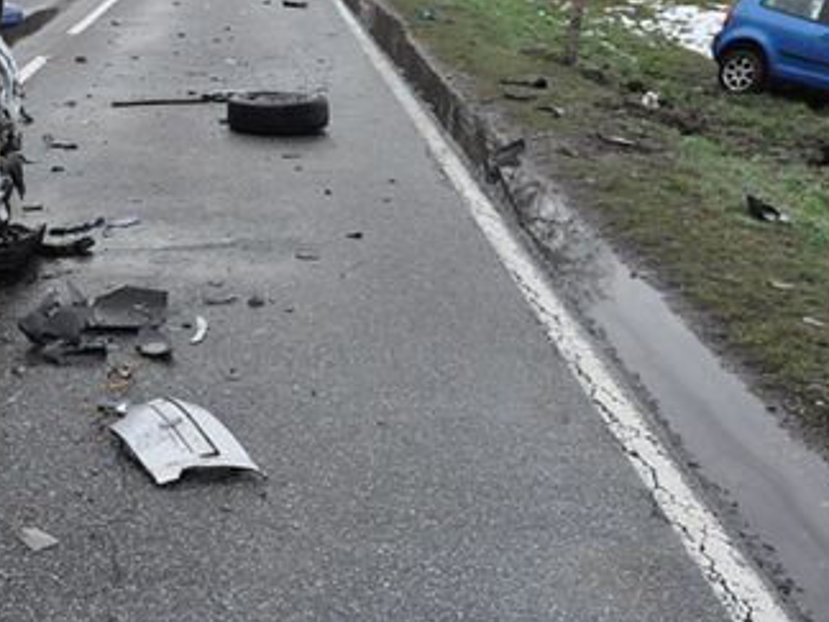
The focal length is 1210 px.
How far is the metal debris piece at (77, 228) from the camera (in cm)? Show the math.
Edges: (48, 233), (106, 222)
Real span ~ 33.4 cm
Apparent span = sqrt((106 - 48)**2 + (233 - 222)**2) = 59 px
Distance from the camera = focal length * real span / apparent span = 1210 * 33.4 / 59 = 685.0 cm
